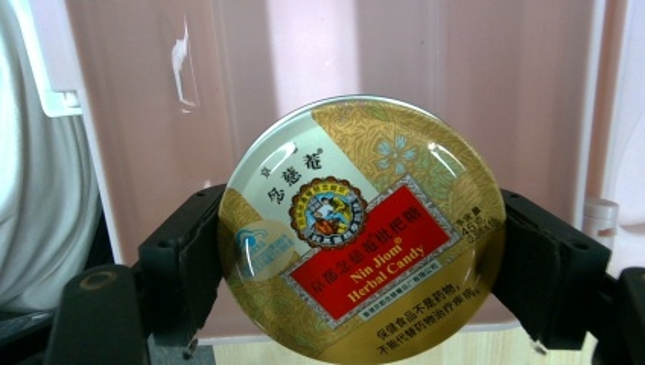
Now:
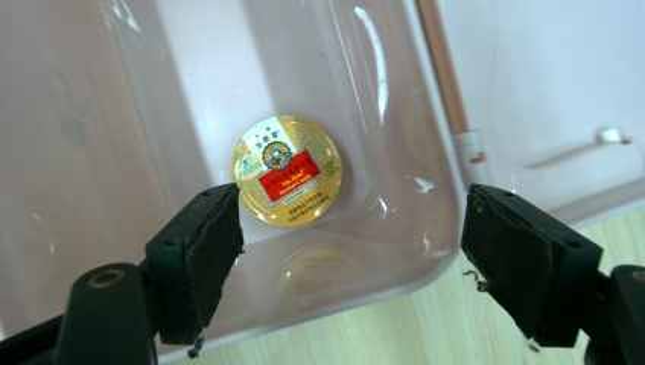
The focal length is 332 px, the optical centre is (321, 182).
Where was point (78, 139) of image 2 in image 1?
[157, 76]
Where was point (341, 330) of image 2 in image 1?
hidden
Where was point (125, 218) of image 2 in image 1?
[191, 164]
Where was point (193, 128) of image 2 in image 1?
[274, 90]
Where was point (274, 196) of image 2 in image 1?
moved
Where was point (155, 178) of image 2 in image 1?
[227, 132]
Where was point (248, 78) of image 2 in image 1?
[340, 49]
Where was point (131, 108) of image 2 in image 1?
[215, 56]
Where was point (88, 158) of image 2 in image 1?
[165, 98]
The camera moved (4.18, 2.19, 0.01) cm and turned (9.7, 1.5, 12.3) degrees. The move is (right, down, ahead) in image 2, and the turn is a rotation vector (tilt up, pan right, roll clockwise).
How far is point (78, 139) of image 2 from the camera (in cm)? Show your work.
Same point in image 1: (157, 76)
Lens distortion: small
Without the rotation = (157, 76) rotated by (-9.7, -1.5, -12.3) degrees = (138, 171)
Shift in x = 138 - 78 = 60 px
Pixels from centre = 138 - 321 = -183 px
Depth = (focal length · move right - pixels from centre · move ahead) / shift = (332 · 4.18 - (-183) · 0.01) / 60 = (1387.76 - (-1.83)) / 60 = 1389.59 / 60 = 23.2 cm
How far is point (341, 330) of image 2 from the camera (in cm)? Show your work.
Same point in image 1: hidden, so can't triangulate
Depth by eye ≈ 24.1 cm
